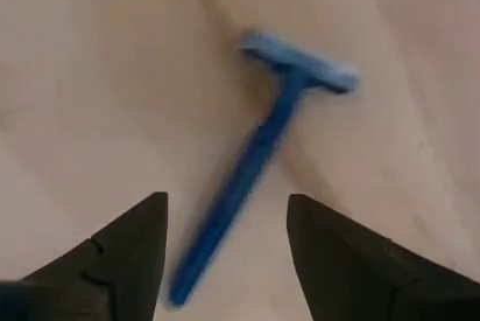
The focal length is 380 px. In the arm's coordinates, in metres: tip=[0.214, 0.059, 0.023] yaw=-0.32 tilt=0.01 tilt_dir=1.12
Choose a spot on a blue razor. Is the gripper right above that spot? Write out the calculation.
Blue razor: pixel (263, 149)
Spot straight below the gripper: (228, 156)
Offset right in the image ≈ 0.012 m
Offset up in the image ≈ 0.004 m
Image right, in the arm's axes = (cos(yaw), sin(yaw)) = (cos(-0.32), sin(-0.32)) = (0.949, -0.315)
Image up, in the arm's axes = (-sin(yaw), cos(yaw)) = (0.315, 0.949)
Move = offset right × image right + offset up × image up = 0.012 × (0.949, -0.315) + 0.004 × (0.315, 0.949) = (0.013, 0.000) m
New position = tip + move = (0.214, 0.059) + (0.013, 0.000) = (0.227, 0.059) m
Distance to move = √(0.013² + 0.000²) = 0.013 m
Lined up (within 0.02 m)? 0.013 < 0.02, so yes
